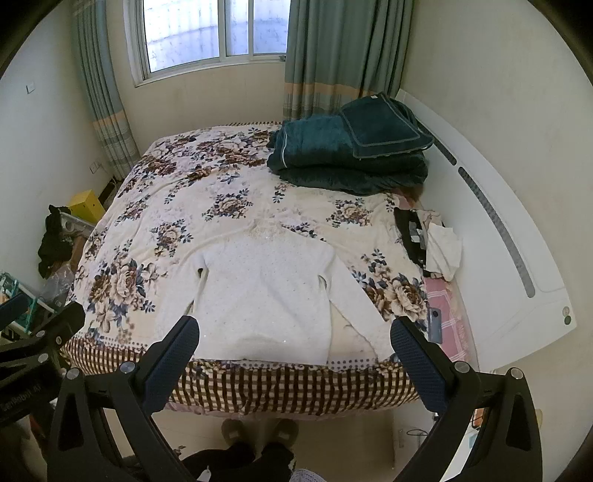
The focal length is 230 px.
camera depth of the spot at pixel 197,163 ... 122.0 cm
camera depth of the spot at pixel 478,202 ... 74.2 cm
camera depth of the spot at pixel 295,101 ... 147.9 cm
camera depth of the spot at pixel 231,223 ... 97.6 cm
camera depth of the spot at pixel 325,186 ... 110.4 cm
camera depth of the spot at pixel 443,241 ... 82.6 cm
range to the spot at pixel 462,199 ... 84.6 cm
